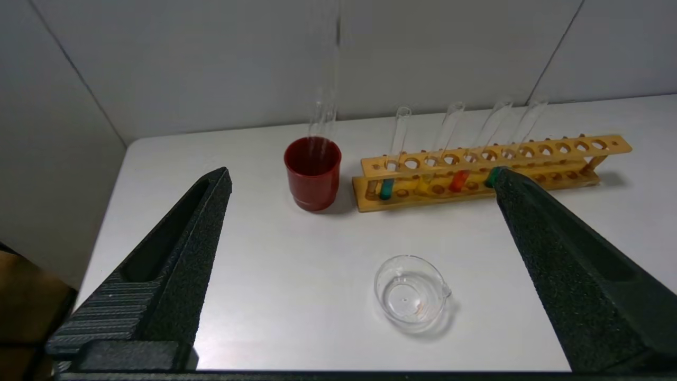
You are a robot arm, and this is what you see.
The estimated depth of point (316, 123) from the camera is 64.6 centimetres.
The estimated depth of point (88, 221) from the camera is 82.3 centimetres.
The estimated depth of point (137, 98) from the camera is 57.5 centimetres.
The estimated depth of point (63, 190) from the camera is 72.7 centimetres.
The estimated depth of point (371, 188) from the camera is 50.6 centimetres.
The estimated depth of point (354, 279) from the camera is 45.9 centimetres.
